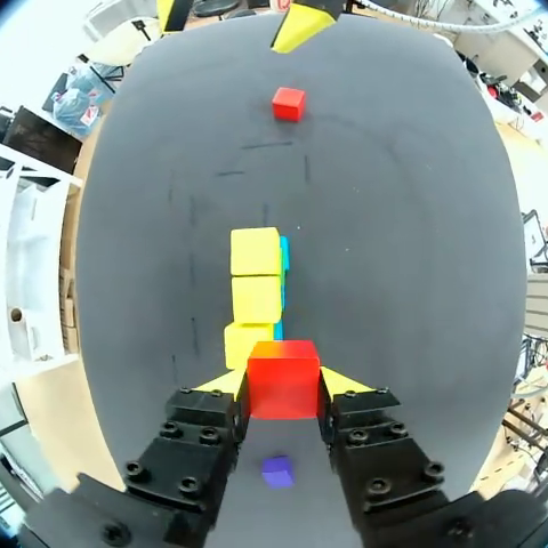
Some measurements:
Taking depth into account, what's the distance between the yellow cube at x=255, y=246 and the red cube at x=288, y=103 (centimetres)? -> ~18 cm
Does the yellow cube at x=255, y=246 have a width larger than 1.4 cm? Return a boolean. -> True
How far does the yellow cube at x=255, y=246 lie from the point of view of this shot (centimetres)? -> ~16 cm
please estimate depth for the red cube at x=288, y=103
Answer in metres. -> ~0.22 m
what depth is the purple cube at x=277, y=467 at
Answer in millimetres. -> ~221 mm
